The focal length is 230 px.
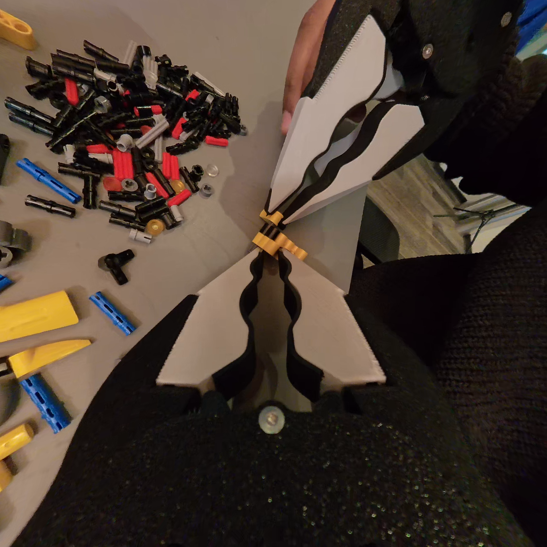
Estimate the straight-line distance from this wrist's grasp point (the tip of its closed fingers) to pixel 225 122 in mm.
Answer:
103

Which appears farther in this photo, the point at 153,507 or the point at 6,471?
the point at 6,471

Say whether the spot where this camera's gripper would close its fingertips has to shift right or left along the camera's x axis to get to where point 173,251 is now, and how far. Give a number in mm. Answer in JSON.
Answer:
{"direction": "left", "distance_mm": 57}

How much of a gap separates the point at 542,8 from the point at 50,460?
216.4 centimetres

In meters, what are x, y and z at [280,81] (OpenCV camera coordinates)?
(0.006, -0.186, 0.222)

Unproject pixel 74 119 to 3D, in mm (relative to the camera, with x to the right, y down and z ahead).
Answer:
(-101, -79, 117)

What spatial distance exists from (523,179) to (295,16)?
310 millimetres

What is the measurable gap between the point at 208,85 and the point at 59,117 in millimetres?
99

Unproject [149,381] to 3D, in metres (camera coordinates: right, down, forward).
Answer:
(-0.034, 0.030, 0.064)

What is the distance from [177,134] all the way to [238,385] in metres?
0.151

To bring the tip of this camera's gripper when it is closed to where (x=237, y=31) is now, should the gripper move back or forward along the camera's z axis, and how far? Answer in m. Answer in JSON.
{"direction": "forward", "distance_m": 0.052}

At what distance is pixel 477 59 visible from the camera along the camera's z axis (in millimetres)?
122

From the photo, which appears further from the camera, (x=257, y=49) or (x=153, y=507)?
(x=257, y=49)

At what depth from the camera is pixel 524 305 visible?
151 millimetres

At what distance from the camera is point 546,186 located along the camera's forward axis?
23.0 centimetres

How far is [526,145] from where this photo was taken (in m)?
0.225

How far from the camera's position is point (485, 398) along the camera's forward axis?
5.50 inches

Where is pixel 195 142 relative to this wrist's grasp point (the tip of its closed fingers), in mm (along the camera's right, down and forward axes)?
(-52, -73, 0)

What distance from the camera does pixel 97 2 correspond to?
0.141 meters

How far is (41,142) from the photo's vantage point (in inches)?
4.30

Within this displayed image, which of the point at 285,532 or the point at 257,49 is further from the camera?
the point at 257,49

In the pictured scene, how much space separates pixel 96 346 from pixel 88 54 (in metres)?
0.162

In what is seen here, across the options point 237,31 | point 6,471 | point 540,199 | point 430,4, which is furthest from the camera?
point 540,199

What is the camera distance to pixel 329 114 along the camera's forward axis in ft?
0.401

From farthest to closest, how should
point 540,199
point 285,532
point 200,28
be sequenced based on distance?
point 540,199 → point 200,28 → point 285,532

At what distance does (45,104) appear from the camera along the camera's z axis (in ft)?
0.374

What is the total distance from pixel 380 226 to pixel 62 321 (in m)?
0.409
